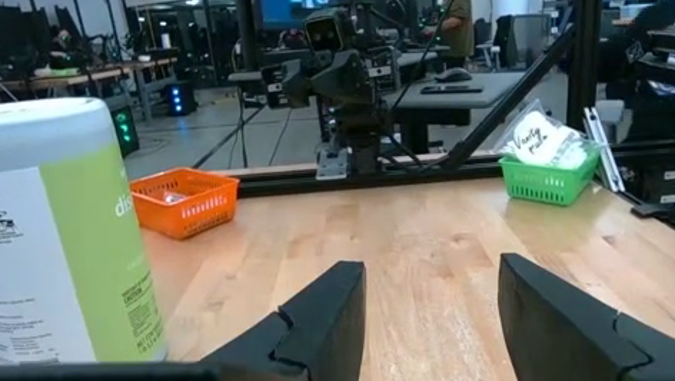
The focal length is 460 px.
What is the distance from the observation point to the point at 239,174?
0.86 metres

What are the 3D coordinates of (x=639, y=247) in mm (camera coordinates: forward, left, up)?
(481, -337, -63)

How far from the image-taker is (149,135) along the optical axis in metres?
5.29

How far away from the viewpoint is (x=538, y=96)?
0.73 m

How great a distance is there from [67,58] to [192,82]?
138.3cm

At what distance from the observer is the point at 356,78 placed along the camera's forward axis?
0.57 meters

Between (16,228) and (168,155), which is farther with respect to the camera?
(168,155)

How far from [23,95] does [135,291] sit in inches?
182.75

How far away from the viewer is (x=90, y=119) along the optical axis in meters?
0.32

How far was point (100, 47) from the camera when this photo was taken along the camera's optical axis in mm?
5363

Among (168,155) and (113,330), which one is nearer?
(113,330)

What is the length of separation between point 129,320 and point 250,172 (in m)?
0.54

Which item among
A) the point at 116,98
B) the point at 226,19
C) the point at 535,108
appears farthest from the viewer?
the point at 226,19

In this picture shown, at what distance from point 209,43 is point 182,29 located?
34.4 centimetres

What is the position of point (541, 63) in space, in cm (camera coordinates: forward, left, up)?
(69.5, -32.1, 19.9)

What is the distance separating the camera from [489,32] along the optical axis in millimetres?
4943

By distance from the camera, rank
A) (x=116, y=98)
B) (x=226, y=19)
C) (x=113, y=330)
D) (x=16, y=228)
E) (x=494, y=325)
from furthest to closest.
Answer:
(x=226, y=19) > (x=116, y=98) > (x=494, y=325) > (x=113, y=330) > (x=16, y=228)

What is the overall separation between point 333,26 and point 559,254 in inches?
15.12

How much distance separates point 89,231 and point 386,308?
0.824 ft

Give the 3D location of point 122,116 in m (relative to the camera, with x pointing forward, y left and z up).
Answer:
(4.905, 2.148, 0.744)

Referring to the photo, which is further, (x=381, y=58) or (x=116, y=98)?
(x=116, y=98)

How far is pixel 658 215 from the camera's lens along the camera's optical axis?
543 millimetres

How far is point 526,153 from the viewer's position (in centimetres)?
63.5
